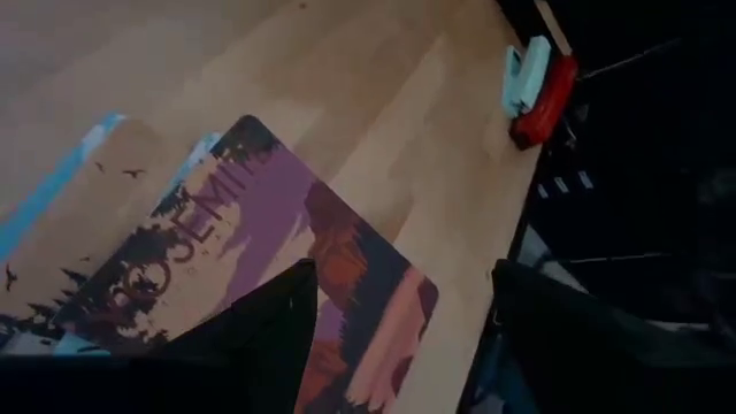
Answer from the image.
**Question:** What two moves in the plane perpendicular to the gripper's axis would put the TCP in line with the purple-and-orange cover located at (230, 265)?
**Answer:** 0.095 meters left and 0.052 meters down.

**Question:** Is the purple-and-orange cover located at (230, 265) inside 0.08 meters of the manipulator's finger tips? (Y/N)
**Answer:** N.

